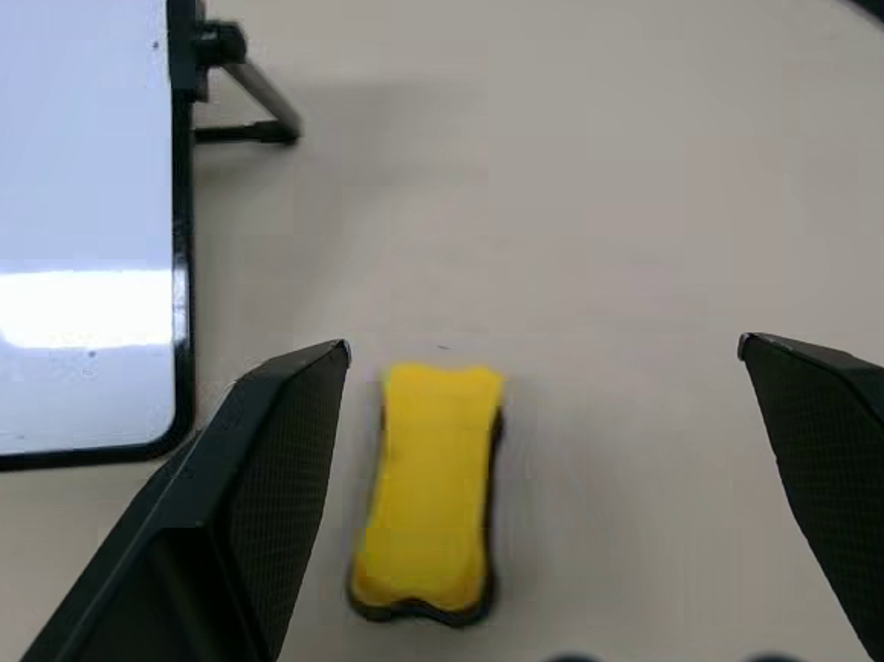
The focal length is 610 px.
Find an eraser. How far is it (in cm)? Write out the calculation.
Pixel: (429, 488)
Endpoints: (418, 616), (432, 366)
Span in pixels = √((432 − 418)² + (616 − 366)²) = 250 px
Actual span ≈ 6.8 cm
Distance = focal length × actual span / span in pixels = 610 × 6.8 / 250 = 16.6 cm
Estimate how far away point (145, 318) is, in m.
0.17
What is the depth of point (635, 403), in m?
0.19
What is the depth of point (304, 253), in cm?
22.1
